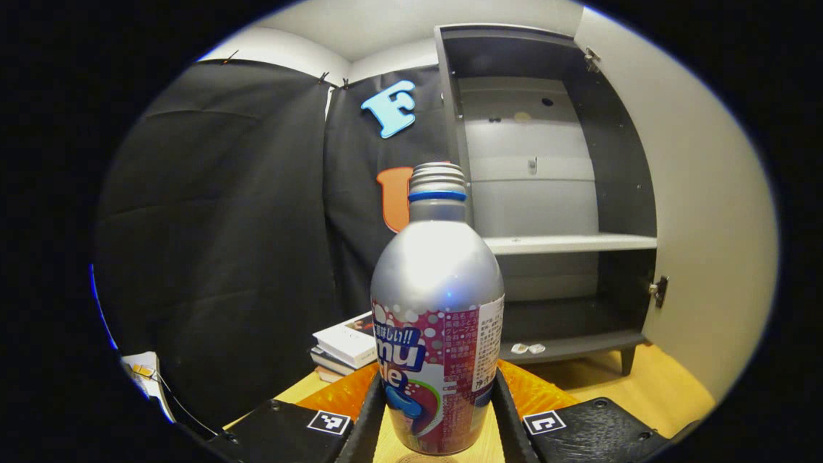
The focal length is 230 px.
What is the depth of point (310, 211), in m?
0.753
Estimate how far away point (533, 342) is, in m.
0.363
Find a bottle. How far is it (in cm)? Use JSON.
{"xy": [436, 316], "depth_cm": 7.8}
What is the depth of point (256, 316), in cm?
56.3
